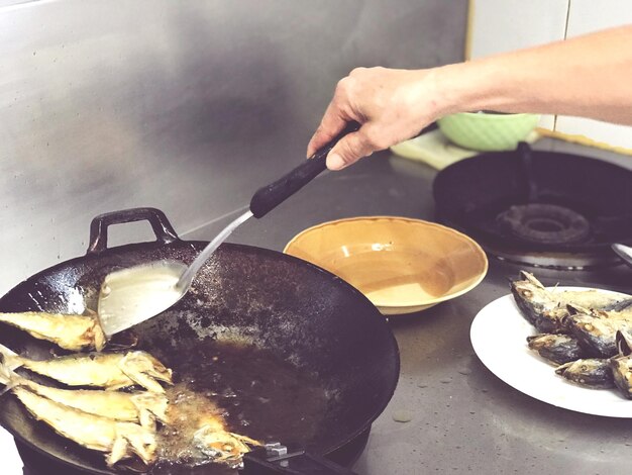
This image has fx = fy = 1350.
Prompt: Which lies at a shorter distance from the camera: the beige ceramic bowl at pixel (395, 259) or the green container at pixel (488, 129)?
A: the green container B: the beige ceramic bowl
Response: B: the beige ceramic bowl

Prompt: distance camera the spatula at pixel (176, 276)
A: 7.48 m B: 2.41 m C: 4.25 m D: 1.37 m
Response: D: 1.37 m

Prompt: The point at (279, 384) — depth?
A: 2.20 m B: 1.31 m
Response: B: 1.31 m

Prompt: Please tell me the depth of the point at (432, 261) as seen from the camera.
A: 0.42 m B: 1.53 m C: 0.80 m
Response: B: 1.53 m

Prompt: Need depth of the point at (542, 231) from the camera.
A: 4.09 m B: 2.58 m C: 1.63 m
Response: C: 1.63 m

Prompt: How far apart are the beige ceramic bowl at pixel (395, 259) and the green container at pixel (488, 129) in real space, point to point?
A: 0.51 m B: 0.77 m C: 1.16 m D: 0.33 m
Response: D: 0.33 m

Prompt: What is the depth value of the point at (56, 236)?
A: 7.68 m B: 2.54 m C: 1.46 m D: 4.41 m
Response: C: 1.46 m

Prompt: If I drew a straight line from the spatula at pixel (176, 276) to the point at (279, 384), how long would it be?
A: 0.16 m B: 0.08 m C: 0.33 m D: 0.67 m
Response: A: 0.16 m

